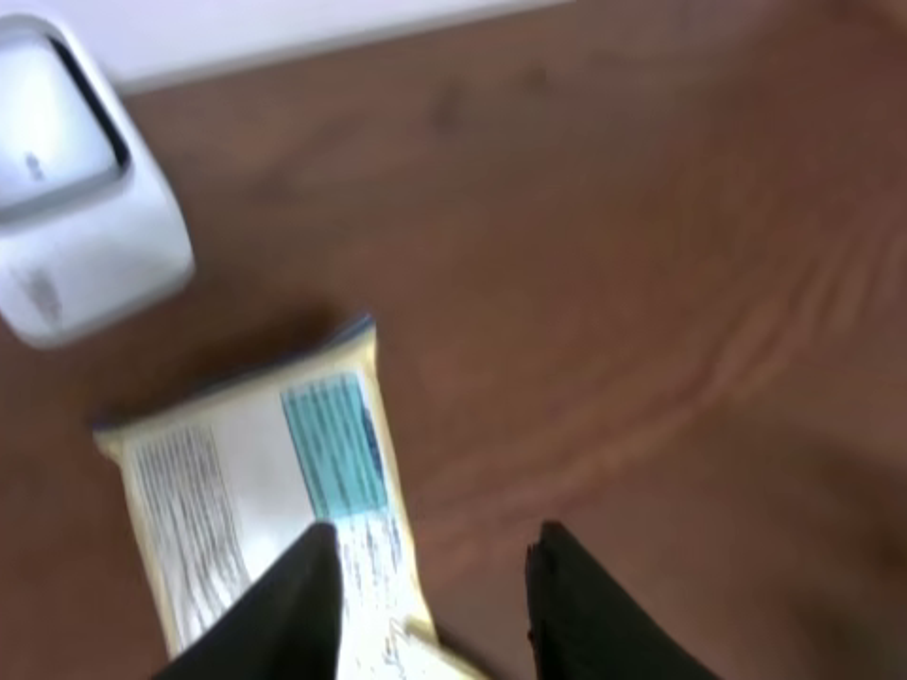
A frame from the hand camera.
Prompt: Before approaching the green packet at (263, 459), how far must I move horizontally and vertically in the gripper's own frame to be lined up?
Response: Left by 2.6 in / down by 3.1 in.

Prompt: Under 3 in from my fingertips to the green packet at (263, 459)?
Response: No.

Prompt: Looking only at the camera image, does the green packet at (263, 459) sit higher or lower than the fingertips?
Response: Higher.

